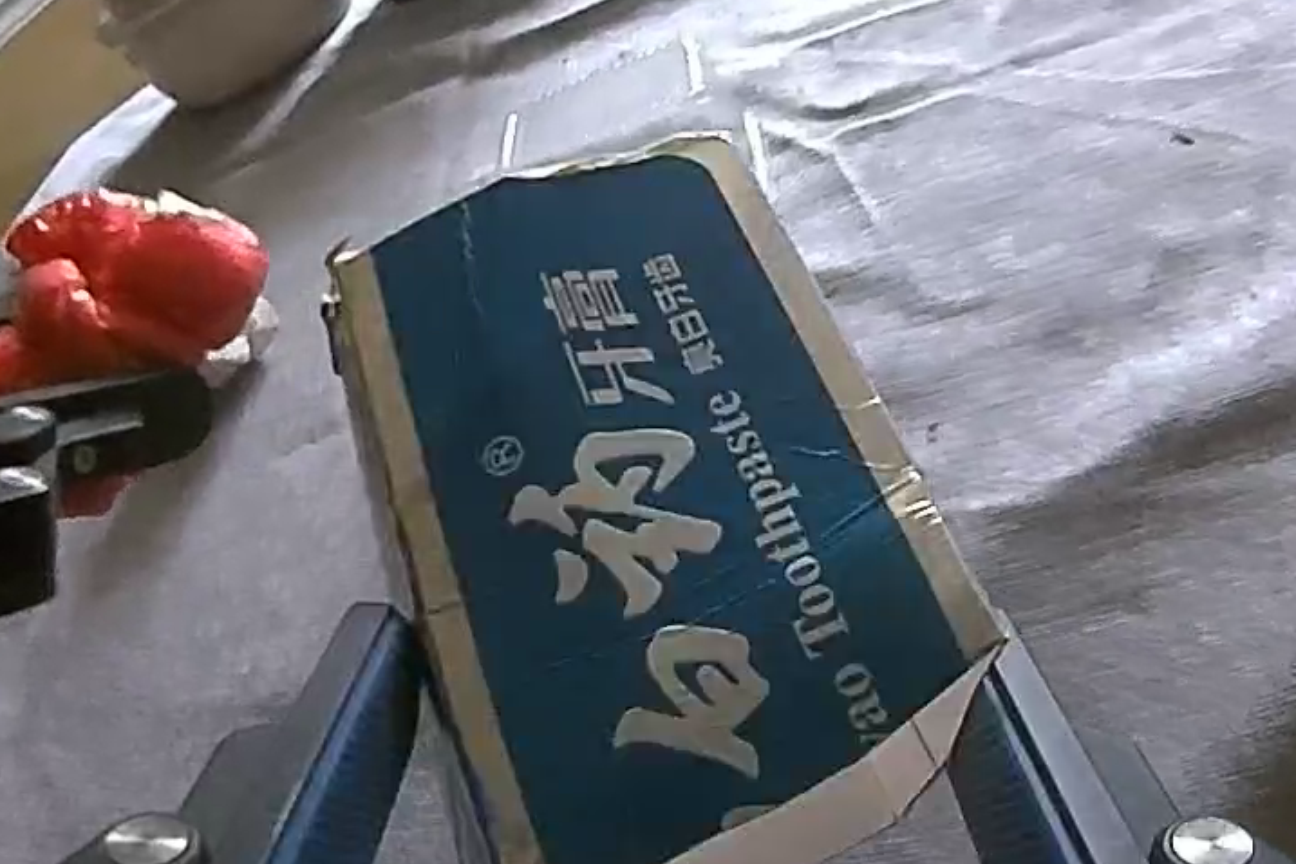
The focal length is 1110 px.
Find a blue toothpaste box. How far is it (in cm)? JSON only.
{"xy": [648, 483], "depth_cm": 11.5}
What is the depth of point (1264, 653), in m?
0.171
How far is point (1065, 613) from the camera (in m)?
0.198
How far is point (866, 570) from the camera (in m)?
0.106
